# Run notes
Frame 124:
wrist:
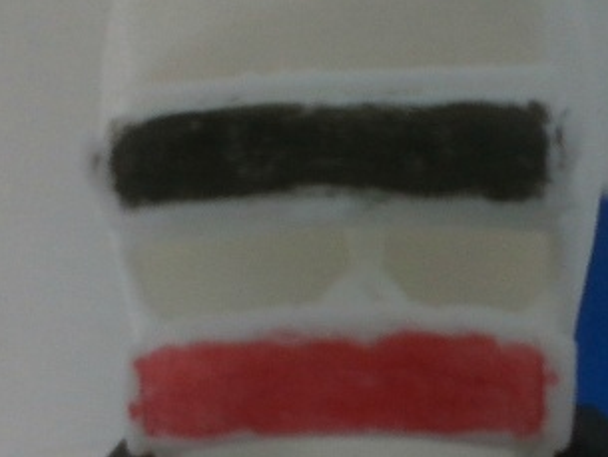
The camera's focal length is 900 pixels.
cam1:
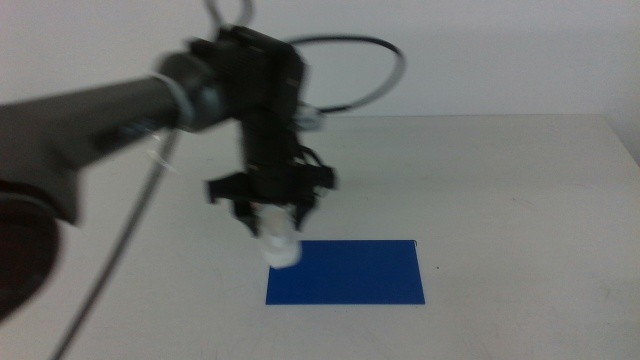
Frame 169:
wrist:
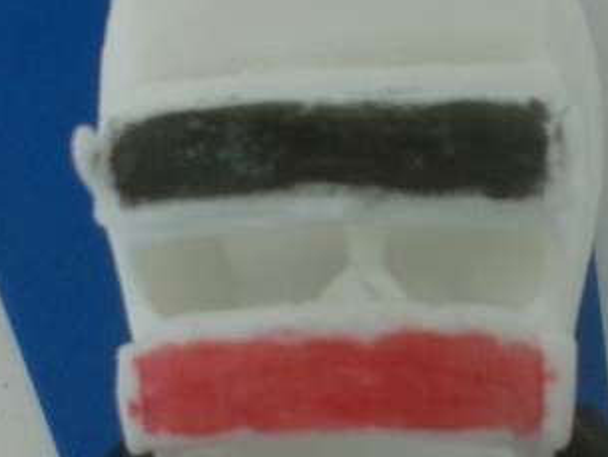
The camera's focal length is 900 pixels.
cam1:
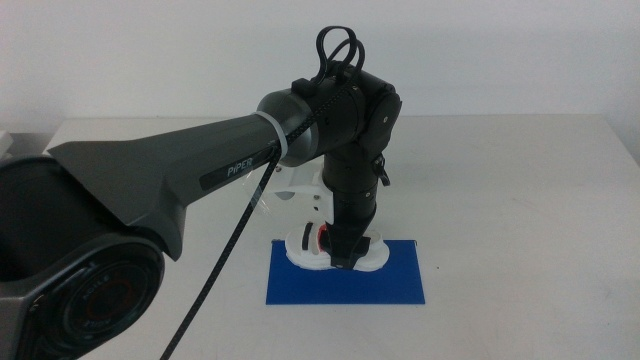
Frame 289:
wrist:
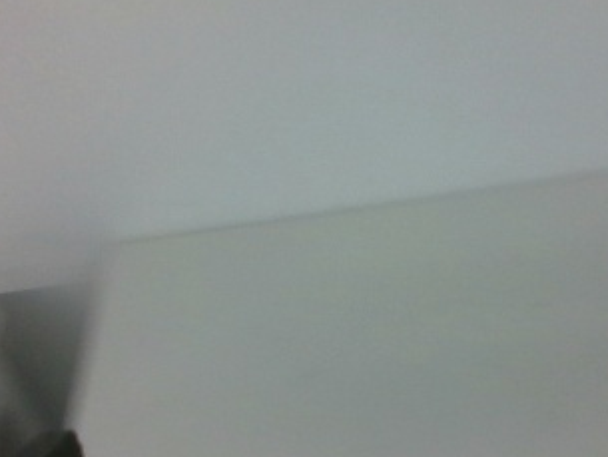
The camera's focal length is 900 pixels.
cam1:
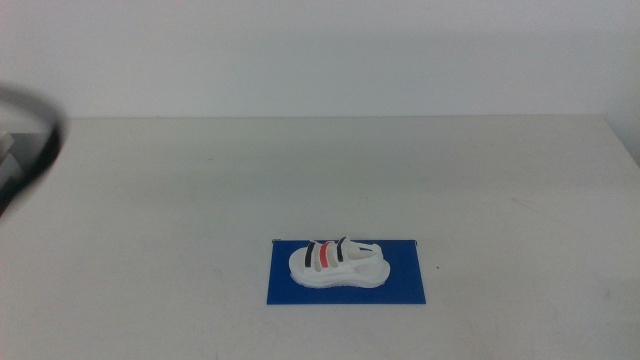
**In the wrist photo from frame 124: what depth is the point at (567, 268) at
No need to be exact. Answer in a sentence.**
The camera's distance to the point at (567, 268) comes out to 18 cm.

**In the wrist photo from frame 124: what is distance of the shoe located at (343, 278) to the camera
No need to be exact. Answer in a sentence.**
The shoe located at (343, 278) has a depth from the camera of 8 cm.

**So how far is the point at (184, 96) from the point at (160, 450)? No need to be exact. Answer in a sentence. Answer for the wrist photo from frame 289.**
distance from the point at (184, 96) to the point at (160, 450) is roughly 24 cm

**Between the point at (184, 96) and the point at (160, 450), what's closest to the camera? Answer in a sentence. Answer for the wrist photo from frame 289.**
In the depth comparison of the point at (184, 96) and the point at (160, 450), the closer one is the point at (160, 450).

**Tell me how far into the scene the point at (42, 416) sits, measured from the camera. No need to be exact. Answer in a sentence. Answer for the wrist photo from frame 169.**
The range from the camera to the point at (42, 416) is 16 cm.

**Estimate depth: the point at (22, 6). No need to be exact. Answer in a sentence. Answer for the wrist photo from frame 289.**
Relative to the camera, the point at (22, 6) sits at a depth of 58 cm.

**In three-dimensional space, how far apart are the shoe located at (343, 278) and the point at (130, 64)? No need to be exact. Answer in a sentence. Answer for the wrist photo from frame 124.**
distance from the shoe located at (343, 278) to the point at (130, 64) is roughly 3 cm

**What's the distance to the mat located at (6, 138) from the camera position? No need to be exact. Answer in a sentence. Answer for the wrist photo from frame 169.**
By my estimate, the mat located at (6, 138) is 14 cm from the camera.

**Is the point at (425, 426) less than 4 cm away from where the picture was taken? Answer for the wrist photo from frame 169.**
no

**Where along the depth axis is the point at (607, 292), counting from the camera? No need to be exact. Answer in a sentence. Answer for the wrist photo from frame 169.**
The z-distance from the camera to the point at (607, 292) is 17 cm.

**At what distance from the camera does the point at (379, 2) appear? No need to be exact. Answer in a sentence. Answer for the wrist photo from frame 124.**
From where the picture was taken, the point at (379, 2) is about 9 cm away.

